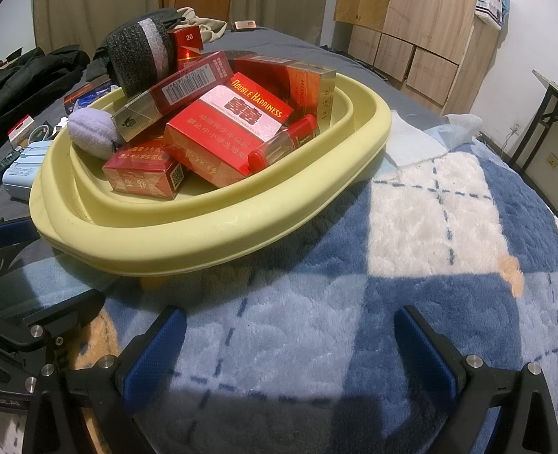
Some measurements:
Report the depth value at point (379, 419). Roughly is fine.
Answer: I'd estimate 8 cm.
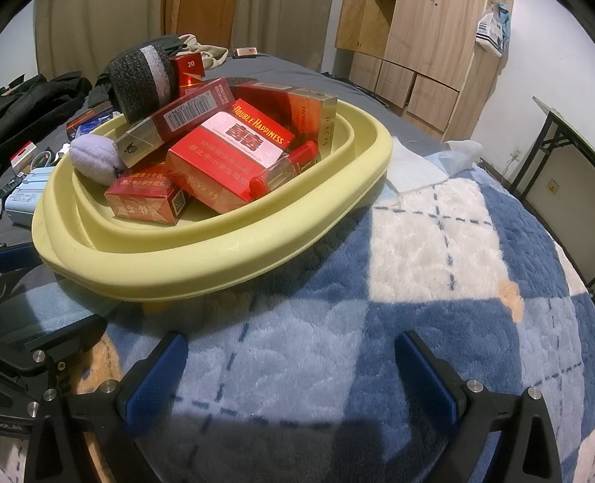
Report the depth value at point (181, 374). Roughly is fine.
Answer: I'd estimate 10 cm.
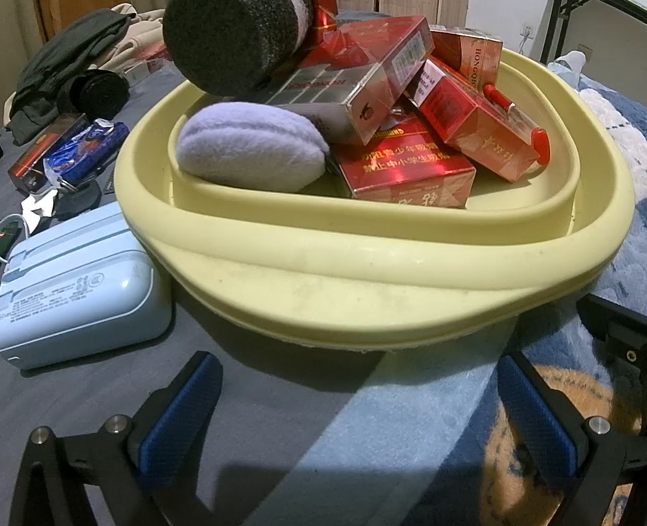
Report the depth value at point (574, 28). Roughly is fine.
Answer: I'd estimate 101 cm.
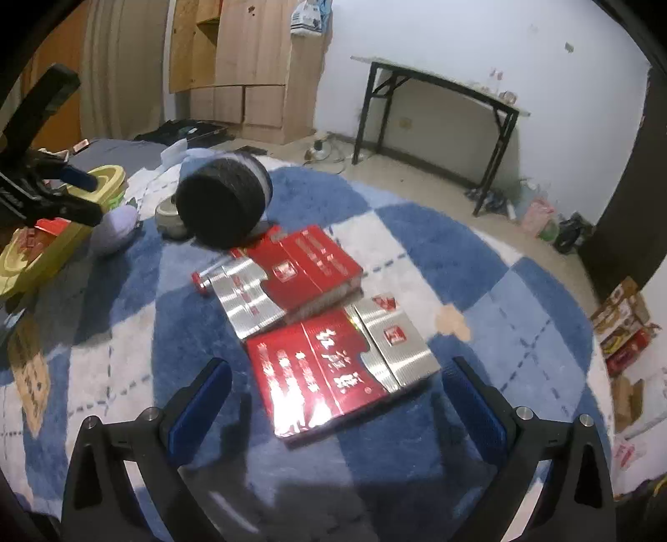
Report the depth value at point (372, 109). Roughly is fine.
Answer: I'd estimate 159 cm.
